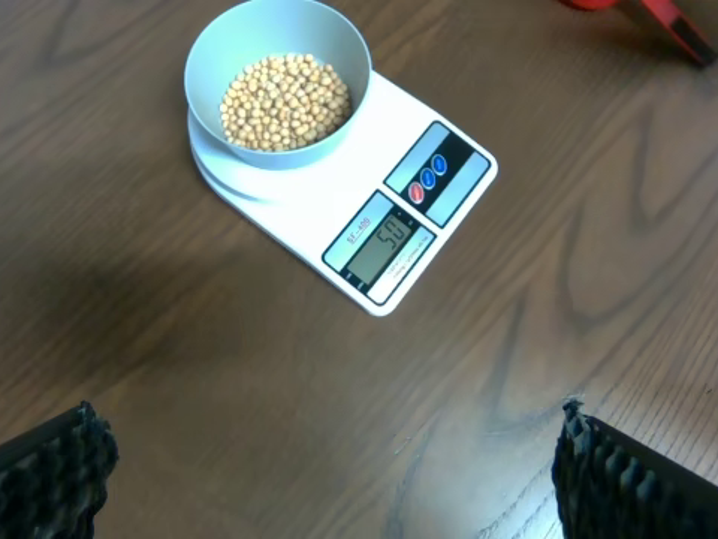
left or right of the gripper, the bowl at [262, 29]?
left

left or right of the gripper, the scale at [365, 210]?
right

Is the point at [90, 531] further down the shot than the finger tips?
yes

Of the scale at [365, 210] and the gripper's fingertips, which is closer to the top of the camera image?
the scale at [365, 210]

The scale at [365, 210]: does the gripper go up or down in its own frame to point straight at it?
down

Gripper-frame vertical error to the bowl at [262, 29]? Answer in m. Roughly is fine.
0.07 meters up

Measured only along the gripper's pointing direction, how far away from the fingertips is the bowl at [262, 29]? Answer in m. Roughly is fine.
approximately 0.31 meters

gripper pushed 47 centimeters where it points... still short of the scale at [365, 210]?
no

